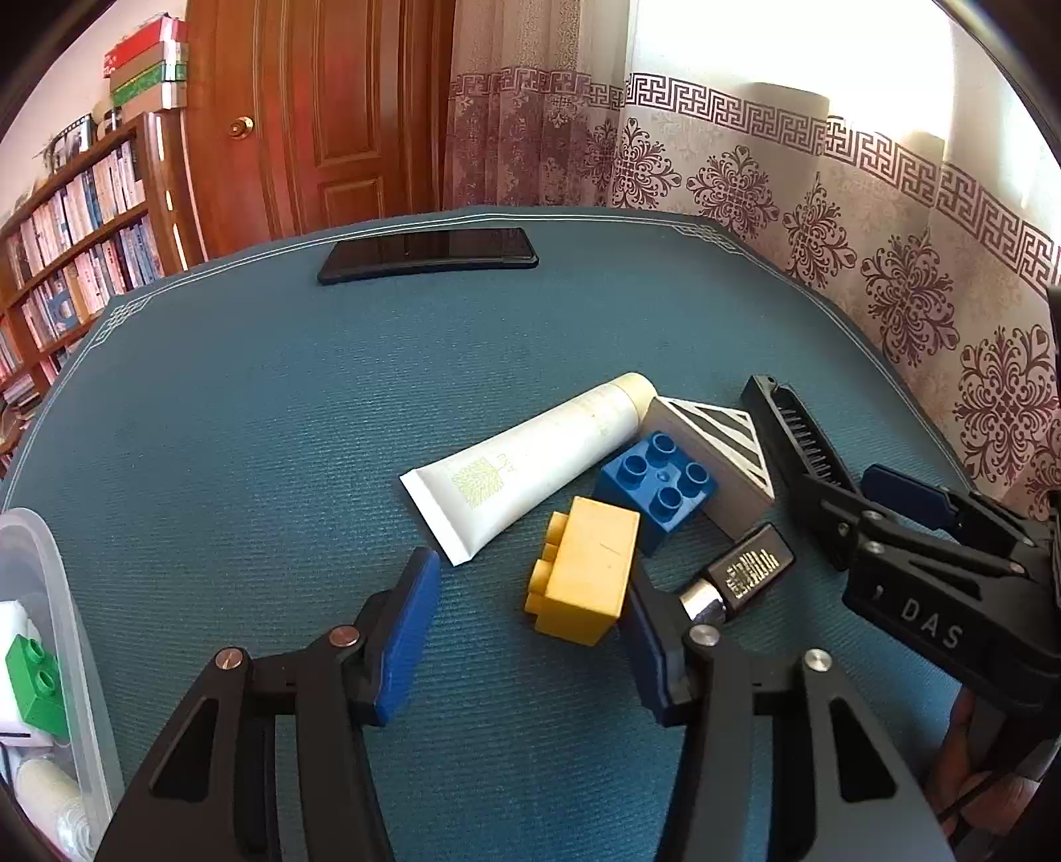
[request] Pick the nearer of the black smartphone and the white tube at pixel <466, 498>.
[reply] The white tube is in front.
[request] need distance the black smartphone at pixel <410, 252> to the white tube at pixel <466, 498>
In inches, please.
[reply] Around 8.9 inches, point to point.
